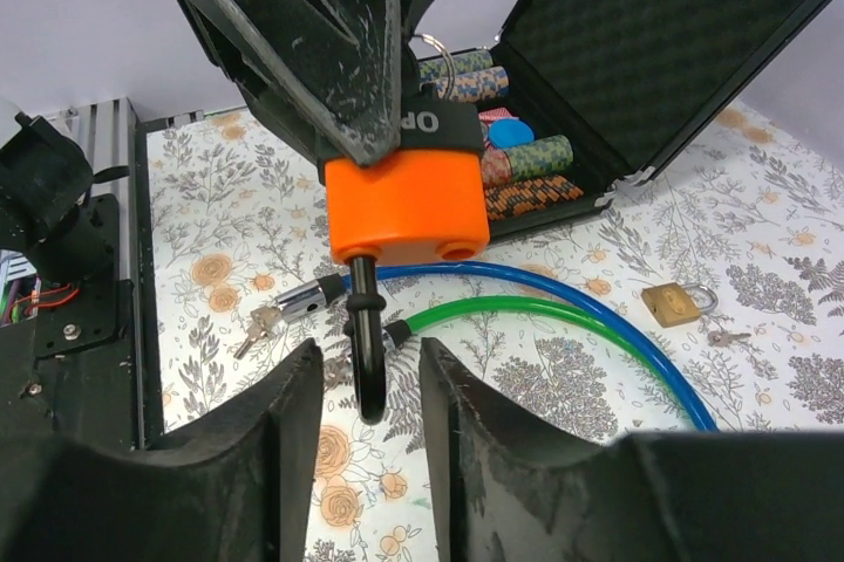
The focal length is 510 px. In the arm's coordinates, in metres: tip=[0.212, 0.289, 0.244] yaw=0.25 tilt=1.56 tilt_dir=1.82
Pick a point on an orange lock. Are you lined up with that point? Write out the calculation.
Orange lock: at (407, 219)
Going straight down, the gripper lands at: (370, 348)
Offset right in the image ≈ 0.012 m
Offset up in the image ≈ 0.012 m
Image right, in the arm's axes = (cos(yaw), sin(yaw)) = (cos(0.25), sin(0.25)) = (0.969, 0.247)
Image up, in the arm's axes = (-sin(yaw), cos(yaw)) = (-0.247, 0.969)
Move = offset right × image right + offset up × image up = 0.012 × (0.969, 0.247) + 0.012 × (-0.247, 0.969) = (0.009, 0.015) m
New position = tip + move = (0.212, 0.289) + (0.009, 0.015) = (0.221, 0.304) m
Length of the move = √(0.009² + 0.015²) = 0.017 m
Lined up (within 0.02 m)? 0.017 < 0.02, so yes
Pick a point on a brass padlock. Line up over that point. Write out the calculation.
Brass padlock: at (669, 301)
Going straight down, the gripper lands at: (370, 348)
Offset right in the image ≈ 0.237 m
Offset up in the image ≈ 0.179 m
Image right, in the arm's axes = (cos(yaw), sin(yaw)) = (cos(0.25), sin(0.25)) = (0.969, 0.247)
Image up, in the arm's axes = (-sin(yaw), cos(yaw)) = (-0.247, 0.969)
Move = offset right × image right + offset up × image up = 0.237 × (0.969, 0.247) + 0.179 × (-0.247, 0.969) = (0.185, 0.232) m
New position = tip + move = (0.212, 0.289) + (0.185, 0.232) = (0.397, 0.521) m
Length of the move = √(0.185² + 0.232²) = 0.297 m
Already lined up (within 0.02 m)? 0.297 ≥ 0.02, so no
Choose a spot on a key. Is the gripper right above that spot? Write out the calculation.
Key: at (266, 315)
Going straight down, the gripper lands at: (370, 348)
Offset right in the image ≈ -0.107 m
Offset up in the image ≈ 0.182 m
Image right, in the arm's axes = (cos(yaw), sin(yaw)) = (cos(0.25), sin(0.25)) = (0.969, 0.247)
Image up, in the arm's axes = (-sin(yaw), cos(yaw)) = (-0.247, 0.969)
Move = offset right × image right + offset up × image up = -0.107 × (0.969, 0.247) + 0.182 × (-0.247, 0.969) = (-0.149, 0.150) m
New position = tip + move = (0.212, 0.289) + (-0.149, 0.150) = (0.063, 0.439) m
Length of the move = √((-0.149)² + 0.150²) = 0.211 m
Lined up (within 0.02 m)? 0.211 ≥ 0.02, so no
